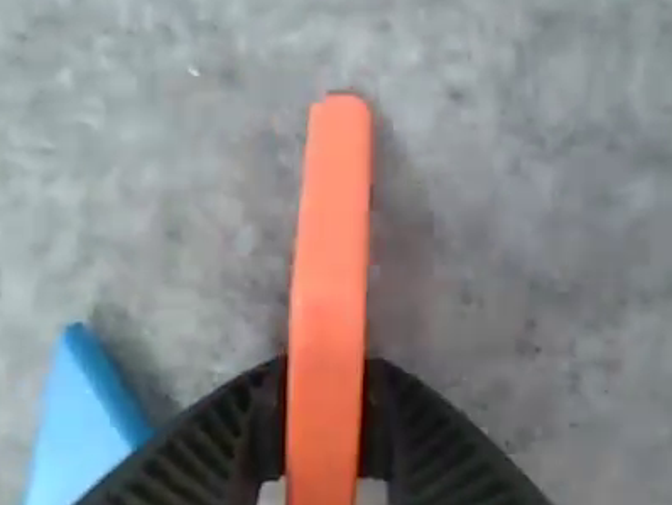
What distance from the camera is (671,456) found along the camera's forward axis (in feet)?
0.401

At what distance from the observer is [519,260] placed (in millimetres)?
118

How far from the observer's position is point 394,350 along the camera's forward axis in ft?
0.399

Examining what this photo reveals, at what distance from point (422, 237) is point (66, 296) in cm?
5.8

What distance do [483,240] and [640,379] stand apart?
3.3 centimetres

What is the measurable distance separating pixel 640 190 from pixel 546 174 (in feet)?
0.050

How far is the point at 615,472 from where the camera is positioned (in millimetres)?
123

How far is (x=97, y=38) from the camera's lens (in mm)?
120

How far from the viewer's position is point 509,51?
4.60 inches

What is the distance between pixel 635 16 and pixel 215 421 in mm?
85

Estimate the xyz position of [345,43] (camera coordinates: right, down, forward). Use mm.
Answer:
(1, -32, 118)

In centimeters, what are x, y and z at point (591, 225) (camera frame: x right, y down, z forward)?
(3.9, -0.4, 11.7)

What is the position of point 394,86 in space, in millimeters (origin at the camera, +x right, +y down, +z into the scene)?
(9, -26, 118)

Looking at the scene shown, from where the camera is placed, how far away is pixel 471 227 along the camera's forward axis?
0.386 ft

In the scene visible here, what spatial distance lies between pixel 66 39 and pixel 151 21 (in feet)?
0.045

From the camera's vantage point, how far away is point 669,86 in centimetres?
11.6

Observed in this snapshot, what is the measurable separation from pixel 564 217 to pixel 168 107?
2.51 inches

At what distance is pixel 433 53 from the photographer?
0.386ft
